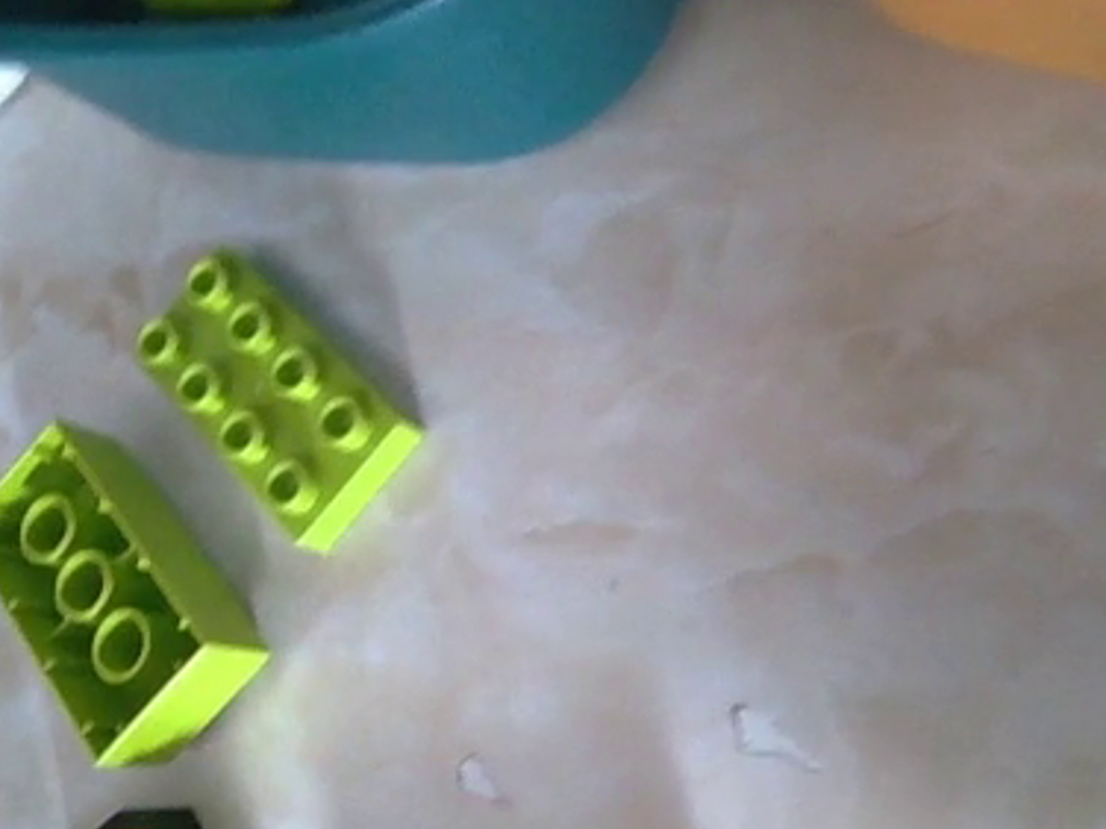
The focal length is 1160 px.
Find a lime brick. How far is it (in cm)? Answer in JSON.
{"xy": [142, 639], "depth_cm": 22.0}
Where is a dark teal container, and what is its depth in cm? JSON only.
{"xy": [416, 51], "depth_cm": 17.5}
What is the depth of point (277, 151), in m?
0.235
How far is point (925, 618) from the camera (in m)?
0.185
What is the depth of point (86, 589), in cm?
22.5
